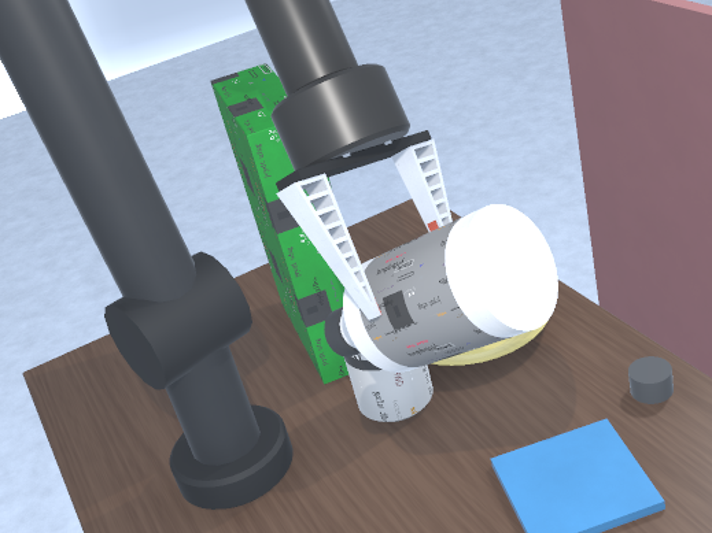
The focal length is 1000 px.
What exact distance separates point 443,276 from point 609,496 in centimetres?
38.3

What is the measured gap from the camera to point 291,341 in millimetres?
1106

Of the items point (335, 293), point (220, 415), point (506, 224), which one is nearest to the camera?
point (506, 224)

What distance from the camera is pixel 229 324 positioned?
2.777 ft

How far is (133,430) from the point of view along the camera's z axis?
1036mm

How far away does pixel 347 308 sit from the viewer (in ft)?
1.831

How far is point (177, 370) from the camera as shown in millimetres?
827

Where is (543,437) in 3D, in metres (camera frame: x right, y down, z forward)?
(0.167, 0.152, 0.884)

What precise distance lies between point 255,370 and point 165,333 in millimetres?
275

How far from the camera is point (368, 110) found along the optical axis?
0.531 meters

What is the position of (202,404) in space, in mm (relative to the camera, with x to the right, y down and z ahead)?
(-130, 118, 870)

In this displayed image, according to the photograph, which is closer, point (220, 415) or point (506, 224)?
point (506, 224)

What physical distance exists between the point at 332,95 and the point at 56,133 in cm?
32.5

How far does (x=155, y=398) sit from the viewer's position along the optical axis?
1076 mm

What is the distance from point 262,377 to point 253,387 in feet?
0.053

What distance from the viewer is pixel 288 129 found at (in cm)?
54.3

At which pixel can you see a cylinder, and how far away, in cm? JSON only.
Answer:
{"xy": [650, 380], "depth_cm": 87.9}

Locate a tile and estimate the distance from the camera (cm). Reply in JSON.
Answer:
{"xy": [575, 485], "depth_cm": 81.5}

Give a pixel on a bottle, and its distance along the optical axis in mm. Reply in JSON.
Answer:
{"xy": [450, 292], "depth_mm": 497}
